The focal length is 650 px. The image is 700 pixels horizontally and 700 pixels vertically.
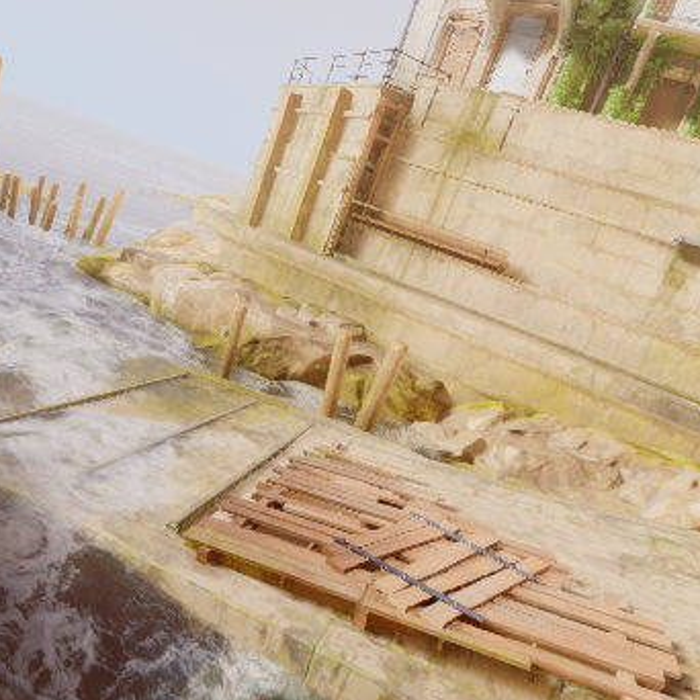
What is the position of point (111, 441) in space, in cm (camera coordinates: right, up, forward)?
(-365, -139, 958)

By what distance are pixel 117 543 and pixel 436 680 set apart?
12.0 feet

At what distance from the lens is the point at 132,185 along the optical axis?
6759 centimetres

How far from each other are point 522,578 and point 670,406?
337 inches

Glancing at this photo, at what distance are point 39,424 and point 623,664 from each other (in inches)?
313

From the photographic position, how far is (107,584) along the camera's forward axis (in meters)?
7.16

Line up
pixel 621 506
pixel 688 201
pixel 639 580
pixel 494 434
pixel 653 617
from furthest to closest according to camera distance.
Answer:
pixel 688 201 → pixel 494 434 → pixel 621 506 → pixel 639 580 → pixel 653 617

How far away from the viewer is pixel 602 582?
29.9 ft

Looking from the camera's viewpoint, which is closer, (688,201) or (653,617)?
(653,617)

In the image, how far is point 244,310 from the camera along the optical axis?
1456 centimetres

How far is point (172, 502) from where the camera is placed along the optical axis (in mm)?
8447

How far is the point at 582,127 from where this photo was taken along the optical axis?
17.5m

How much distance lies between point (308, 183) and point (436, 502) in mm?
13209

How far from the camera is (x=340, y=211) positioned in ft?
63.8

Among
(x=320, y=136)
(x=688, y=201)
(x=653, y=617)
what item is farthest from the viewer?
(x=320, y=136)

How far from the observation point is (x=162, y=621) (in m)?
6.97

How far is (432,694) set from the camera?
6.35 metres

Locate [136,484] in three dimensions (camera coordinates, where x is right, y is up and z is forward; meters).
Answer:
(-2.93, -1.83, 8.61)

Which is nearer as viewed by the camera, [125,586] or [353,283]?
[125,586]

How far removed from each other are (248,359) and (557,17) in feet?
50.1

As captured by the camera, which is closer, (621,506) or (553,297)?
(621,506)

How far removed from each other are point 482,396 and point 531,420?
150 cm

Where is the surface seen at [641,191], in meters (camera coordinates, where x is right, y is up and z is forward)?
(7.02, 3.87, 17.01)
